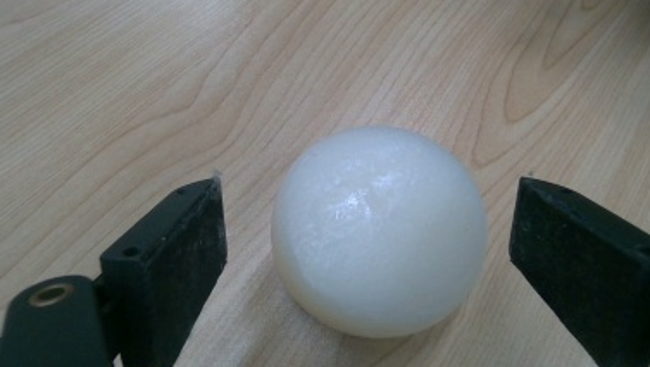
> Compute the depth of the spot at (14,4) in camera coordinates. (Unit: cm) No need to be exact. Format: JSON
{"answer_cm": 19}
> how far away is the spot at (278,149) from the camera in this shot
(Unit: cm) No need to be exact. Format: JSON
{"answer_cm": 16}
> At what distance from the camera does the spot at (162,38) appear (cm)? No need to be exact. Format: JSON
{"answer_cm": 18}
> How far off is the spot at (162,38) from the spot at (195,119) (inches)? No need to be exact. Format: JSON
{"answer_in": 2}
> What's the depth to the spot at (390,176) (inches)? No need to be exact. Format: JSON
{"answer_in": 4}
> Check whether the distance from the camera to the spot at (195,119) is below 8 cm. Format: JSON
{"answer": false}
